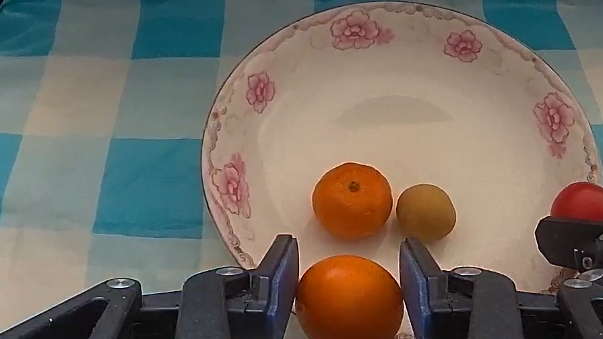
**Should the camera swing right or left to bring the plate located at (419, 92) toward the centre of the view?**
right

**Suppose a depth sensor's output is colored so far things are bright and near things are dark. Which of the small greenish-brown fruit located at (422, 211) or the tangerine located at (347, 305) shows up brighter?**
the small greenish-brown fruit

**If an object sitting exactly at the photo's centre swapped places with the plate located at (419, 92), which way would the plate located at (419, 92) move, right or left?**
left

